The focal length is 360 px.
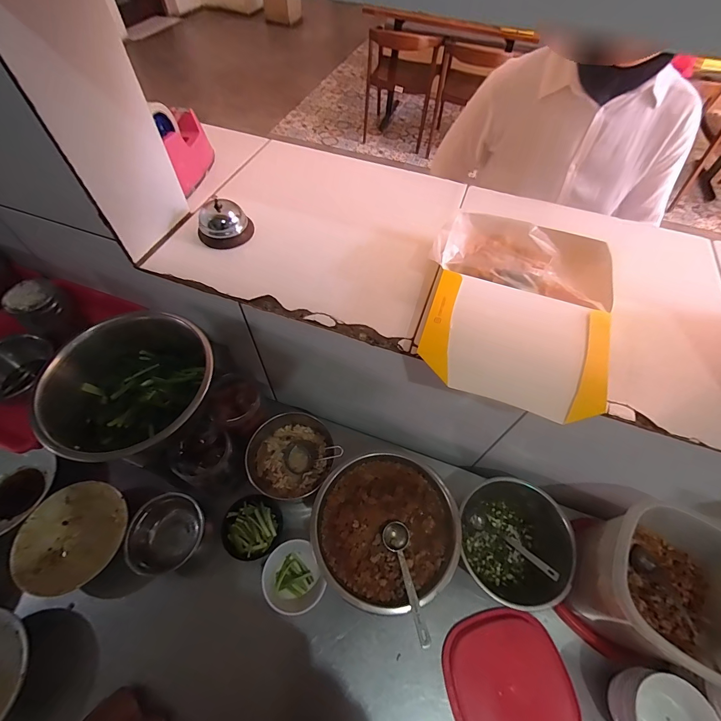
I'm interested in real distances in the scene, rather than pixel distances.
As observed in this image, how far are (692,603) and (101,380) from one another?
2.819 ft

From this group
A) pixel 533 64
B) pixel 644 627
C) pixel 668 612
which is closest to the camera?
pixel 644 627

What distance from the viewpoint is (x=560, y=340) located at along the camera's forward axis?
1.324 ft

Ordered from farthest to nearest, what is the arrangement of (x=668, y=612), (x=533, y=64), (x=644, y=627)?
(x=533, y=64)
(x=668, y=612)
(x=644, y=627)

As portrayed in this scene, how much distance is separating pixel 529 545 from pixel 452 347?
0.407 metres

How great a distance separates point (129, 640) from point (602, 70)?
1.163m

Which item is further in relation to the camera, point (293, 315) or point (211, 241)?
point (211, 241)

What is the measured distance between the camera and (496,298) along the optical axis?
0.431m

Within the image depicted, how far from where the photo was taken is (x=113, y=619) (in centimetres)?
53.5

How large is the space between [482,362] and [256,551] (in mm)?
436

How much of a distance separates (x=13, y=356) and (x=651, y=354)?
0.905m

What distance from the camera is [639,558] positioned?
0.492m

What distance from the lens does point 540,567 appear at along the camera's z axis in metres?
0.533

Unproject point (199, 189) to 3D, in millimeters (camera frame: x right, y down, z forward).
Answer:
(-279, -296, 616)

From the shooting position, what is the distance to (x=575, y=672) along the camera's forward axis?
0.506 m

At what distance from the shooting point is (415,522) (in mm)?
537

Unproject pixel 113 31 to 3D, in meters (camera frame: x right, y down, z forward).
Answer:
(-0.266, -0.355, 0.383)

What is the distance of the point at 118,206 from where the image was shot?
44.9 cm

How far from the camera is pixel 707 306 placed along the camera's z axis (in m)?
0.492

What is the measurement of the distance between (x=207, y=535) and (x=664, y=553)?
0.700 m

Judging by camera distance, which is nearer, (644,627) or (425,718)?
(644,627)

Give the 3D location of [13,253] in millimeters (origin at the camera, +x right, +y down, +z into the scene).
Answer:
(-582, -179, 597)

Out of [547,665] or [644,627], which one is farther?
[547,665]
